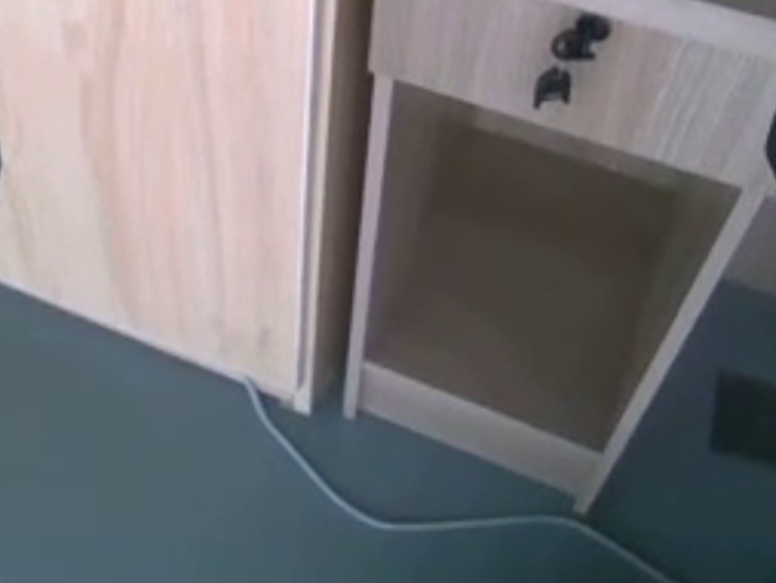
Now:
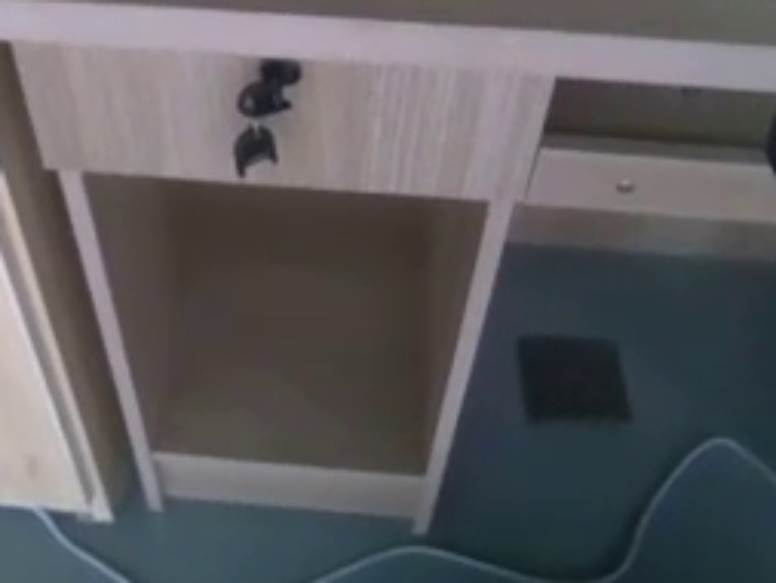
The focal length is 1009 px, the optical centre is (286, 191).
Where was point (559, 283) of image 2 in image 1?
out of view
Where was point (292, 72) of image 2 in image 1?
[603, 29]
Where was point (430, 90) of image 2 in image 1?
[717, 72]
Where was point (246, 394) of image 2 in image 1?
[456, 337]
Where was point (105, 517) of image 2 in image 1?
[305, 409]
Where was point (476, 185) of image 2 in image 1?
[735, 171]
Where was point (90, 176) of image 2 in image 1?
[401, 86]
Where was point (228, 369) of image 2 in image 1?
[444, 312]
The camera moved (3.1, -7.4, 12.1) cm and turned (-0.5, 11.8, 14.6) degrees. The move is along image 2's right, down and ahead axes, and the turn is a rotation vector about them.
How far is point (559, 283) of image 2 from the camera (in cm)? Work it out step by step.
In image 1: out of view, so can't triangulate
Depth by eye ≈ 121.6 cm
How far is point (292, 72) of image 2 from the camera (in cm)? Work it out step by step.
In image 1: (603, 29)
Lens distortion: small
With the camera's turn undone = (603, 29) rotated by (0.5, -11.8, -14.6) degrees = (339, -20)
Shift in y = -20 - 72 = -92 px
Pixels from centre = -20 - 191 = -211 px
Depth = (focal length · move down - pixels from centre · move ahead) / shift = (1009 · (-7.4) - (-211) · 12.1) / (-92) = (-7466.6 - (-2553.1)) / (-92) = -4913.5 / (-92) = 53.4 cm
